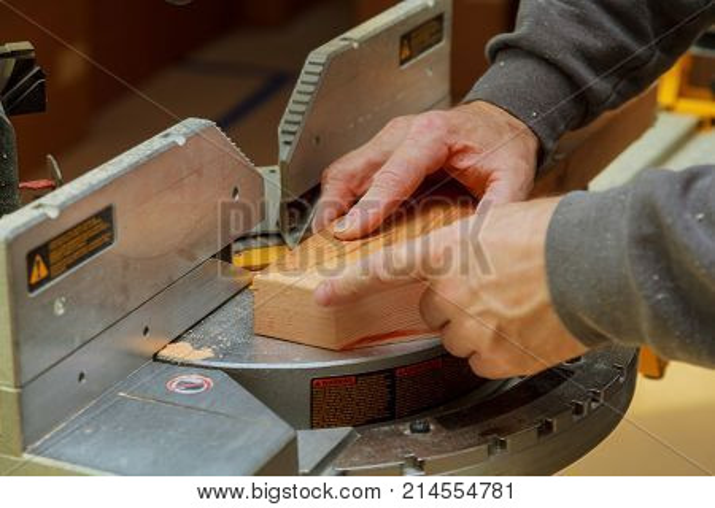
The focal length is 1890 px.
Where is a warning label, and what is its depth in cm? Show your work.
Position in the image: (388, 392)
Edge pixels: (312, 408), (483, 380)
Size in pixels = √((483 − 312)² + (408 − 380)²) = 173 px
Actual size ≈ 11.5 cm
Depth = focal length × actual size / size in pixels = 1890 × 11.5 / 173 = 125.6 cm
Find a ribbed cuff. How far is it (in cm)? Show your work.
Position in the image: (590, 264)
Edge pixels: (588, 192), (591, 346)
Size in pixels = √((591 − 588)² + (346 − 192)²) = 154 px
Actual size ≈ 9.6 cm
Depth = focal length × actual size / size in pixels = 1890 × 9.6 / 154 = 117.8 cm
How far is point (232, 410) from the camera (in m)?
1.186
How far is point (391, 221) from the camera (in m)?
1.367
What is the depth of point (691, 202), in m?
1.156
